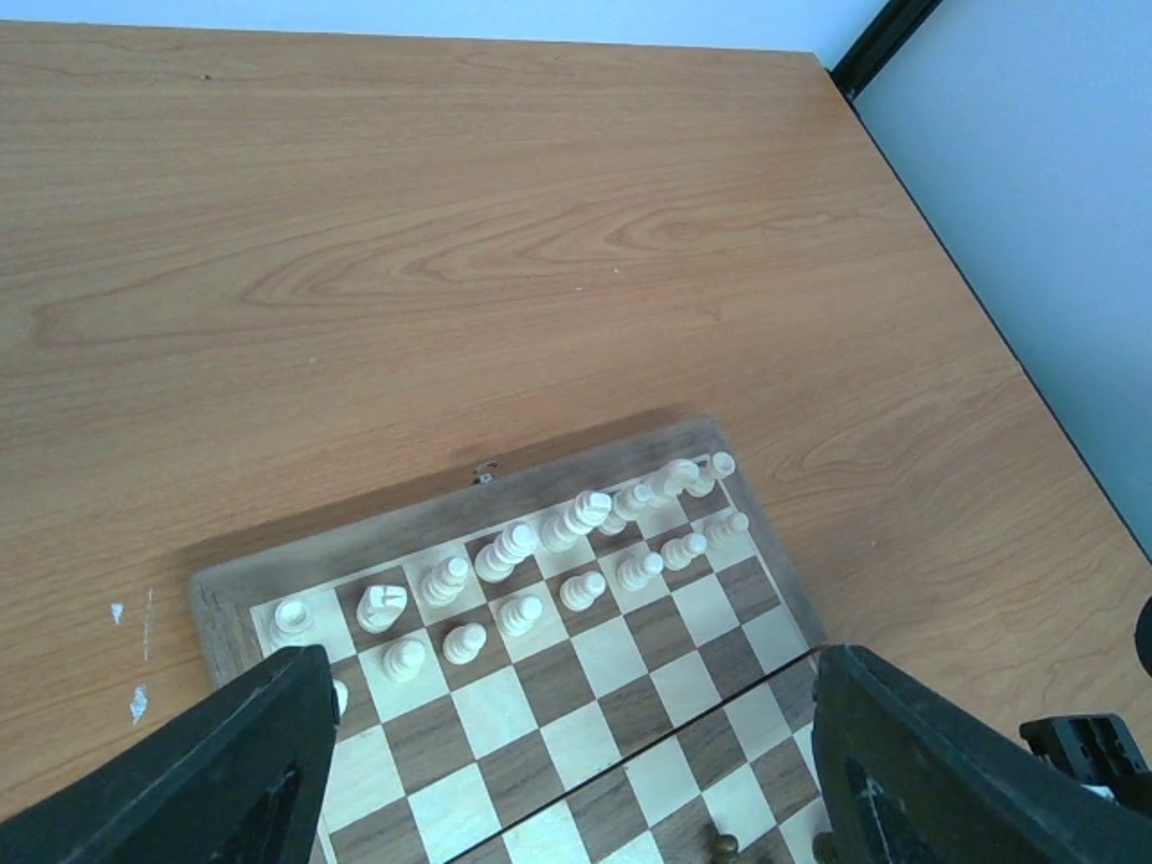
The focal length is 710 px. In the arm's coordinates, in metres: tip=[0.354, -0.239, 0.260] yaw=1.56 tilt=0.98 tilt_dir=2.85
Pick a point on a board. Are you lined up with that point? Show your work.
Board: pixel (450, 756)
Where the gripper would land, going straight down: (356, 768)
Offset right in the image ≈ 0.037 m
Offset up in the image ≈ 0.005 m
Image right, in the arm's axes = (cos(yaw), sin(yaw)) = (cos(1.56), sin(1.56)) = (0.011, 1.000)
Image up, in the arm's axes = (-sin(yaw), cos(yaw)) = (-1.000, 0.011)
Move = offset right * image right + offset up * image up = 0.037 * (0.011, 1.000) + 0.005 * (-1.000, 0.011) = (-0.005, 0.037) m
New position = tip + move = (0.354, -0.239) + (-0.005, 0.037) = (0.349, -0.202) m
Distance to move = sqrt((-0.005)^2 + 0.037^2) = 0.037 m
Lined up (within 0.02 m)? 0.037 >= 0.02, so no
